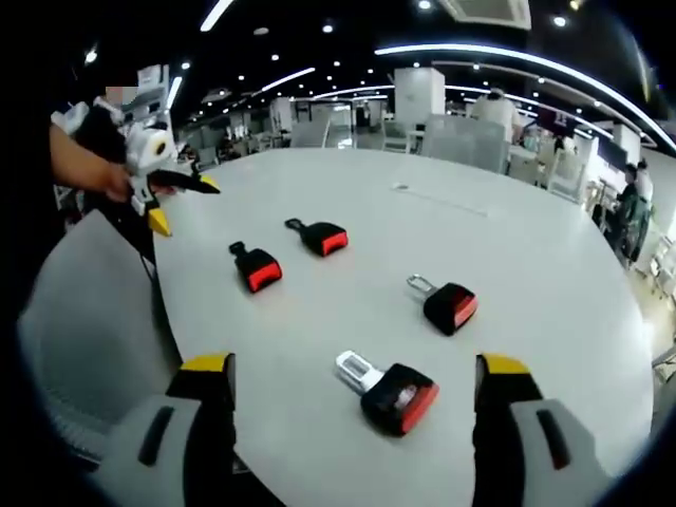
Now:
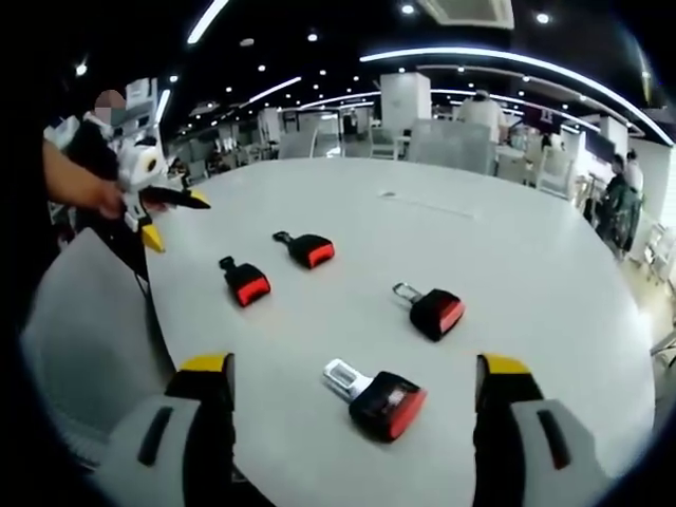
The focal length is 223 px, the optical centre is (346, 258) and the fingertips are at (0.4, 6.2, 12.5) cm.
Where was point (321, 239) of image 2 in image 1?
[335, 227]
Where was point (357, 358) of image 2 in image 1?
[369, 350]
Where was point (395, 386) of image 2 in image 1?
[408, 379]
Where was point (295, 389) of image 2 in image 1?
[305, 379]
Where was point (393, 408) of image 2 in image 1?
[405, 402]
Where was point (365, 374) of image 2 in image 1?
[377, 367]
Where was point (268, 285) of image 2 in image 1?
[280, 272]
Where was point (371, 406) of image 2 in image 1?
[383, 399]
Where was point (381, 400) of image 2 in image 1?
[393, 395]
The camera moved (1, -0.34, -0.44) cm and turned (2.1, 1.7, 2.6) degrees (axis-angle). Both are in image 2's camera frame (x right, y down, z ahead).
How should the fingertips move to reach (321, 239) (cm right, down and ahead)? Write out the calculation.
Match in image 1: (335, 227)
Lens distortion: small
With the camera's turn undone = (335, 227) rotated by (-2.1, -1.7, -2.6) degrees = (327, 236)
Parallax in x = 327 - 321 = 6 px, too small to triangulate
Depth by eye: about 34.8 cm
Right of the camera = (x - centre x) * depth / focal length = (321 - 346) * 34.8 / 223 = -3.9 cm
Down from the camera = (y - centre y) * depth / focal length = (239 - 258) * 34.8 / 223 = -3.0 cm
From the fingertips = (right, down, depth) - fingertips = (-3.9, -3.0, 34.8) - (0.4, 6.2, 12.5) = (-4.3, -9.2, 22.3) cm
Between the fingers? no
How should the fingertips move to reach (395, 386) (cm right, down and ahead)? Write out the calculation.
Match in image 1: (408, 379)
Lens distortion: too large to triangulate
Depth by eye: about 14.6 cm
Right of the camera: about 3.7 cm
Down from the camera: about 9.6 cm
From the fingertips = (right, down, depth) - fingertips = (3.7, 9.6, 14.6) - (0.4, 6.2, 12.5) = (3.3, 3.4, 2.1) cm
Between the fingers? no
